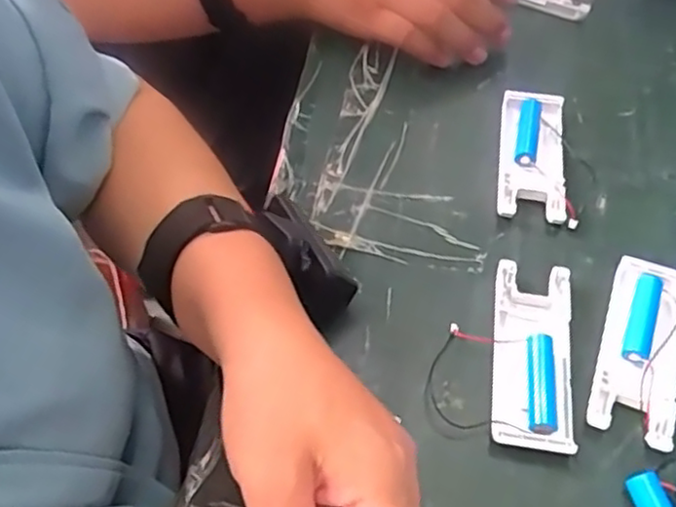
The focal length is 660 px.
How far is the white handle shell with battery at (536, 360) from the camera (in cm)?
35.0
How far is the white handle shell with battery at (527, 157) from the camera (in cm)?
42.8
